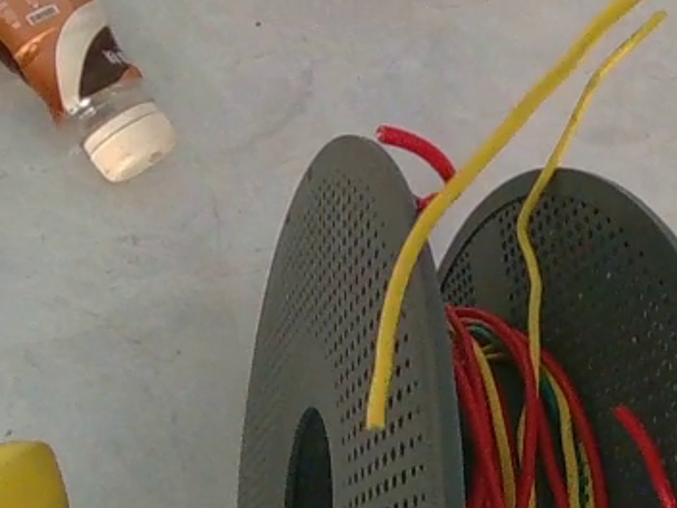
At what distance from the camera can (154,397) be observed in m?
0.30

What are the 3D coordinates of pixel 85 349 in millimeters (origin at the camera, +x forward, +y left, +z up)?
(299, 93, -35)

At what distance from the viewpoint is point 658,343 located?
0.589ft

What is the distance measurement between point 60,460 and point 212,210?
0.11 m

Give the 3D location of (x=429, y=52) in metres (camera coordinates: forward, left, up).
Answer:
(0.385, -0.047, 0.105)

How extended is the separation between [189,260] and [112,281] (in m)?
0.03

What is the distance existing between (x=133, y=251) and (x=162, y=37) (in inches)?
3.97

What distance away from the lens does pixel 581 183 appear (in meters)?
0.21

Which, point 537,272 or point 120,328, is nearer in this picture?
point 537,272

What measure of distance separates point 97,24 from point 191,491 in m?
0.18

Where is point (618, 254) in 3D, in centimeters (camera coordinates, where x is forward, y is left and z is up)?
(19.4, -7.4, 0.0)

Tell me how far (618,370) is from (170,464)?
0.577 feet

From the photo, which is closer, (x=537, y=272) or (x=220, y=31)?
(x=537, y=272)

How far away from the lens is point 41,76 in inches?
11.54

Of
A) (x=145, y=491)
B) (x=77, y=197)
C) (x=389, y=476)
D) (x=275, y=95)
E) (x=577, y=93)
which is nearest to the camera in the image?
(x=389, y=476)

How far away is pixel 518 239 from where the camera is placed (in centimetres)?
23.3

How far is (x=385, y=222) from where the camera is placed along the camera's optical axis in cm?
16.0

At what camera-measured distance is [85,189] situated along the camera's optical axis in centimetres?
31.7

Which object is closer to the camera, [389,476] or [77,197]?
[389,476]

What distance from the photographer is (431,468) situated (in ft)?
0.43

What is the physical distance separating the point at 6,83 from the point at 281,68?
11.5cm

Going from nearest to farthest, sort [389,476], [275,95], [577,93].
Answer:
[389,476]
[275,95]
[577,93]

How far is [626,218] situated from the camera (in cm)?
19.2
